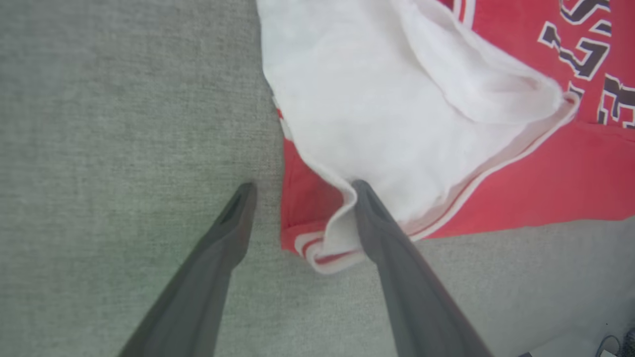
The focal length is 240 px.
How far from the point at <562, 68> is the white sleeve near <386, 99>? Tell me briefly. approx 13.2 cm
How far off is the point at <71, 30> from whoever took this picture? Tell me briefly. 8.2 cm.
What is the depth value of the white sleeve near <386, 99>? Tell me briefly. Around 11.4 cm.
Could you work out the distance between the point at <356, 117> and the point at <563, 179>? Answer in a sentence. That's roughly 16.2 cm.
Pick the farther one: the point at <562, 68> or the point at <494, 74>. Tell me briefly. The point at <562, 68>, by depth.
